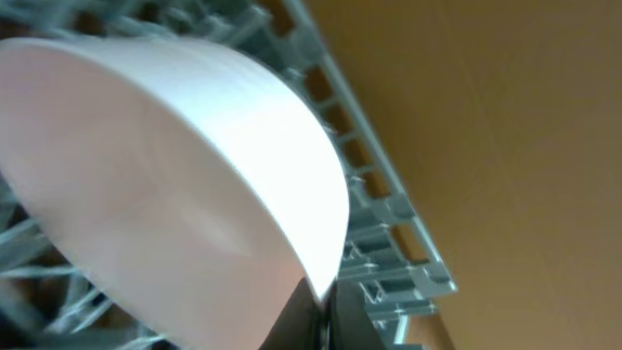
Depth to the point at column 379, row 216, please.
I'd estimate 348 mm.
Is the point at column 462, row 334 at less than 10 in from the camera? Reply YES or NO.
NO
